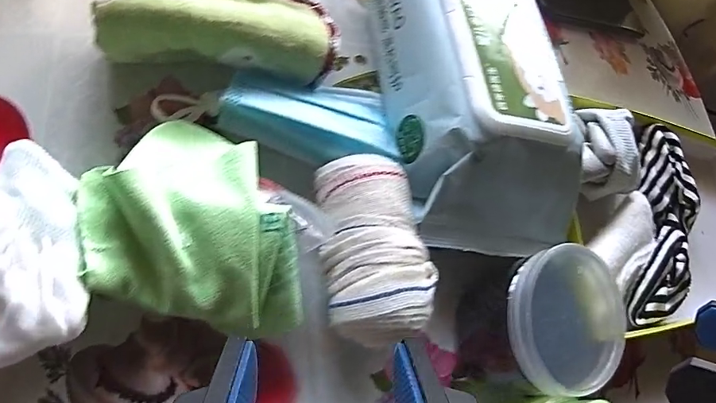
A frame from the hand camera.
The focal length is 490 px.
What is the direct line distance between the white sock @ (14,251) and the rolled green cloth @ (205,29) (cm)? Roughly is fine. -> around 12 centimeters
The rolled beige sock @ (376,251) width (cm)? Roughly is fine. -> around 4 centimeters
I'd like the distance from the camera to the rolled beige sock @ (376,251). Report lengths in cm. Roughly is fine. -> around 19 centimeters
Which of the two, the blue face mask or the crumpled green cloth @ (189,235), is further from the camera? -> the blue face mask
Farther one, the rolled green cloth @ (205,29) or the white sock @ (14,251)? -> the rolled green cloth
